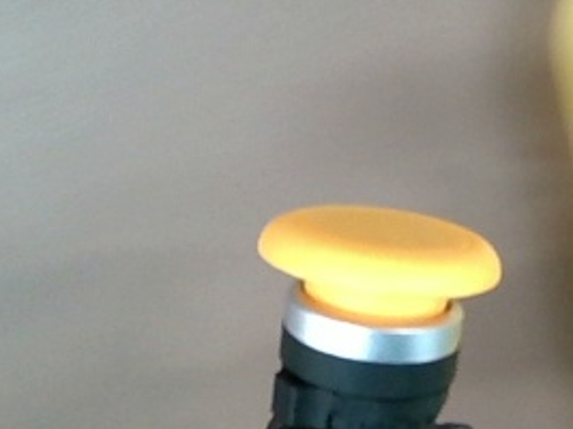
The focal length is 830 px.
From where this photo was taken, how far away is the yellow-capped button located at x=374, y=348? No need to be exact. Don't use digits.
twelve centimetres

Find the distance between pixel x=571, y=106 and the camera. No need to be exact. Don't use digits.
twenty-six centimetres

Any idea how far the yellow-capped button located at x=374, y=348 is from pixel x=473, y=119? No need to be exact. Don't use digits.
fifteen centimetres

